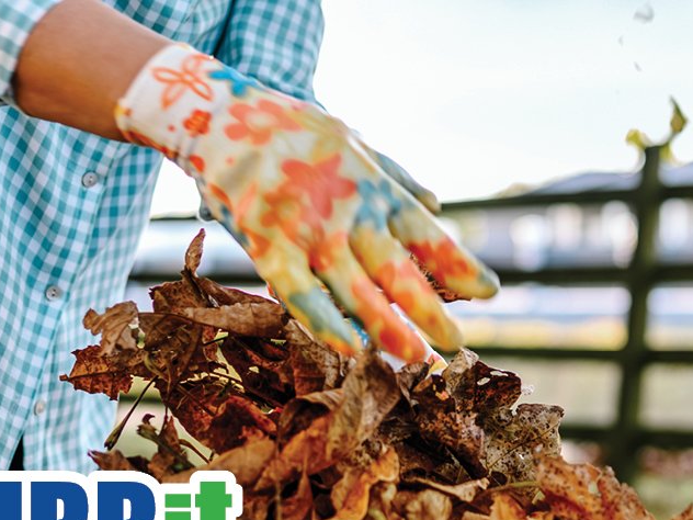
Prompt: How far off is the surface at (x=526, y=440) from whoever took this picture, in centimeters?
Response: 109.6 centimeters

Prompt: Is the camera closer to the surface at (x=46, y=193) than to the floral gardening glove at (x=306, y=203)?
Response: no

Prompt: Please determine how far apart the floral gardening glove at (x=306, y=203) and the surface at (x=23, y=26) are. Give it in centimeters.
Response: 24.1 centimeters

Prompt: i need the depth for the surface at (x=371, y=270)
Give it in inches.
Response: 41.2 inches

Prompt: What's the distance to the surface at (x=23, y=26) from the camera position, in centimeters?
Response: 109.9 centimeters

